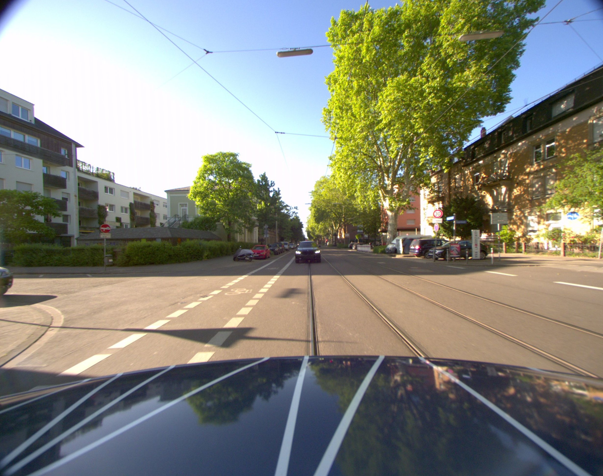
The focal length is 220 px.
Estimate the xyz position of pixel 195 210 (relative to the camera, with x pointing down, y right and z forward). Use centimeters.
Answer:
(-430, -1655, 3543)

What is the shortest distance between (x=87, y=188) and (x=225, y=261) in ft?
97.0

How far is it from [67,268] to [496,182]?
134 feet

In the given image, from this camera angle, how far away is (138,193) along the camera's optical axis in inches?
1751

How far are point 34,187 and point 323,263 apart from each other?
33.3 meters

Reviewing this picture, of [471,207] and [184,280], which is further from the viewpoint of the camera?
[471,207]

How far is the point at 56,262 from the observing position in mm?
17369

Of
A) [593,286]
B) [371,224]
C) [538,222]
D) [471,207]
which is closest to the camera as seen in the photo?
[593,286]

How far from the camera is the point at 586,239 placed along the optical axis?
1613cm

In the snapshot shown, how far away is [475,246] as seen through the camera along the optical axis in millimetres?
14982

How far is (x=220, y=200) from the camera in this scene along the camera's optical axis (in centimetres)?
2948

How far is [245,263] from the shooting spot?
1890 centimetres

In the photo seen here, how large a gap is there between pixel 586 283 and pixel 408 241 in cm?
1467

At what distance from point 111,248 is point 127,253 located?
1793 mm

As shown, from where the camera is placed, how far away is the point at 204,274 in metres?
12.8

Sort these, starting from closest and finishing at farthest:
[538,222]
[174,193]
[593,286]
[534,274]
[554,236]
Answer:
[593,286], [534,274], [554,236], [538,222], [174,193]

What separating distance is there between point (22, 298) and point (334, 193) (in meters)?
56.4

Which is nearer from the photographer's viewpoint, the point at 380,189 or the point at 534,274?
the point at 534,274

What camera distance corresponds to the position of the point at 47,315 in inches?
233

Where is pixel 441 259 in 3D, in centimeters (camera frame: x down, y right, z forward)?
(161, 1060, 1652)

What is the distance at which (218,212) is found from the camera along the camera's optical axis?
2666 cm

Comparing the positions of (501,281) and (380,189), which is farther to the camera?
(380,189)

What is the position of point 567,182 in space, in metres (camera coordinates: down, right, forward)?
(-4.02, 19.20, 15.66)
